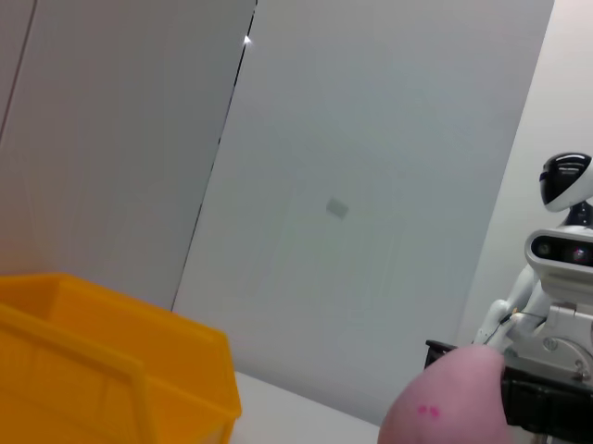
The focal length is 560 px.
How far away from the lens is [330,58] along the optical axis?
806 mm

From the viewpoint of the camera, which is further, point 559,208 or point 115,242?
point 559,208

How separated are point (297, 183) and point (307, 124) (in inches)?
3.39

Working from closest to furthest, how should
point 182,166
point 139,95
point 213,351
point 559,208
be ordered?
1. point 213,351
2. point 139,95
3. point 182,166
4. point 559,208

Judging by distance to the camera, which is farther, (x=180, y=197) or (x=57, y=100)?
(x=180, y=197)

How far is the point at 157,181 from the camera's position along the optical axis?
701 mm

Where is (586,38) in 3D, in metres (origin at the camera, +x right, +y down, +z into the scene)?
(1.192, -0.753, 2.290)

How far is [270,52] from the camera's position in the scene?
0.827 meters

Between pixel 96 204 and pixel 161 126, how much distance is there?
0.134m

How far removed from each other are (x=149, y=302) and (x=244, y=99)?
0.322 m

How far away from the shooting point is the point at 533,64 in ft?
2.461

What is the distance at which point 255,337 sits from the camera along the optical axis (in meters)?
0.817

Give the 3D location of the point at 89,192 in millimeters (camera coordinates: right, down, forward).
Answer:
(-203, -32, 575)

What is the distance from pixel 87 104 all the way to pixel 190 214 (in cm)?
30.0

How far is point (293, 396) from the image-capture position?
75.2 centimetres

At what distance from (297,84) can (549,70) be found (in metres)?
1.861

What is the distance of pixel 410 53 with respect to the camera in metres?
0.781

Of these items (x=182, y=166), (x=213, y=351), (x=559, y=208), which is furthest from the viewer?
(x=559, y=208)

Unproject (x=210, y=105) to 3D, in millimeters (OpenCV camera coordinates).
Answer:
(-110, -165, 781)

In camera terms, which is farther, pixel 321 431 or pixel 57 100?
pixel 321 431

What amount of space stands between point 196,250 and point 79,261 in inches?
10.41

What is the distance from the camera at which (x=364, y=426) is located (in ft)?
2.345

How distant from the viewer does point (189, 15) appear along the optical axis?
66.7 centimetres
